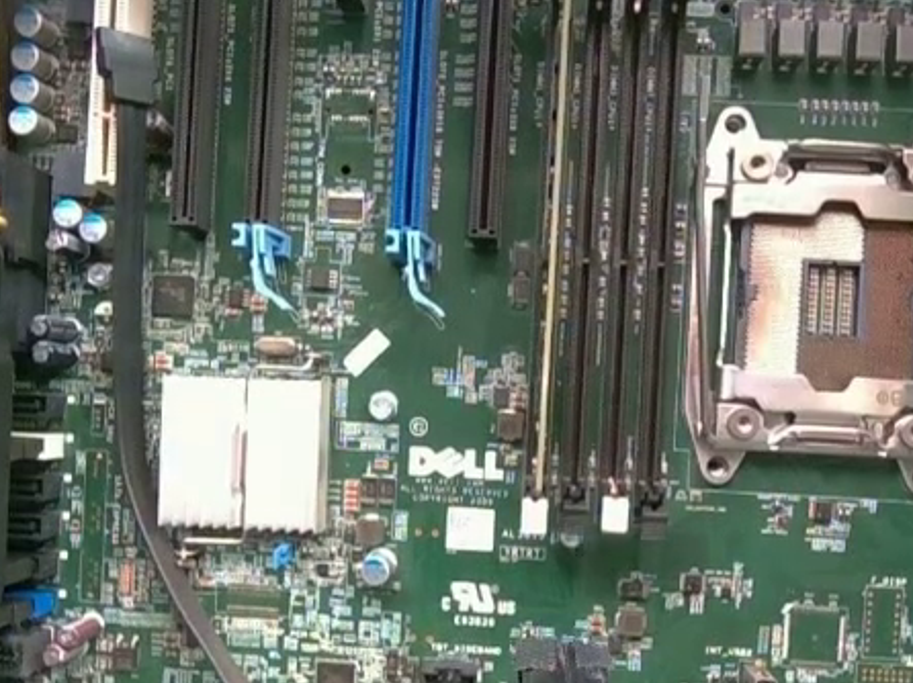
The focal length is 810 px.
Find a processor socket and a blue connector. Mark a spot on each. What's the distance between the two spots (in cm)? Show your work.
Processor socket: at (830, 279), depth ≈ 21.8 cm
Blue connector: at (261, 240), depth ≈ 21.1 cm
Gap across the image ≈ 15.3 cm
Depth gap = 21.8 - 21.1 = 0.7 cm
Distance = √(gap across the image² + depth gap²) = √(15.3² + 0.7²) = 15.3 cm
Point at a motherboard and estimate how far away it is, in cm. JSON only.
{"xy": [602, 330], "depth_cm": 22.0}
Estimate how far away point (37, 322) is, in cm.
21.7
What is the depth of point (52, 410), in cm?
22.4
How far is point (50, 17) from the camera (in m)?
0.228
